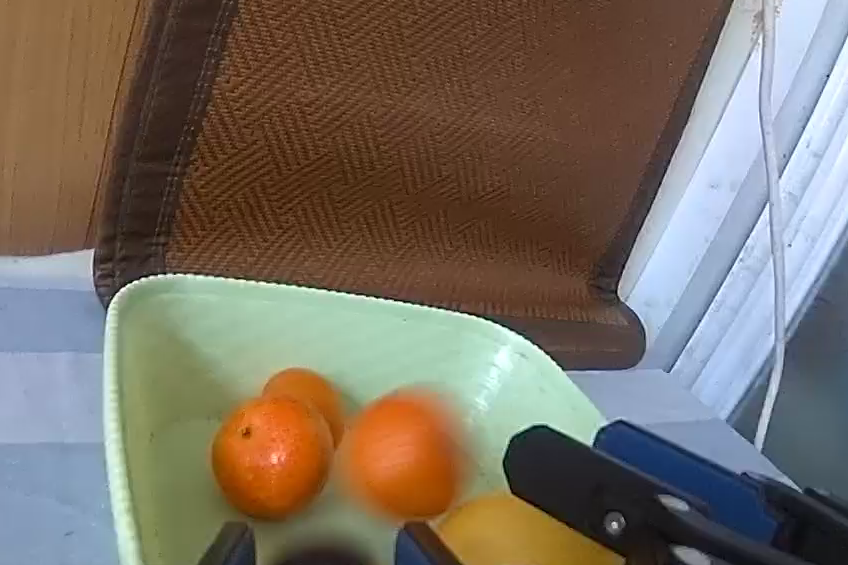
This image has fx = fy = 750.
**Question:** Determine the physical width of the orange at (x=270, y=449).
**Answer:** 38 millimeters

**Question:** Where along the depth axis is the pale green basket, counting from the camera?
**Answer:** 260 millimeters

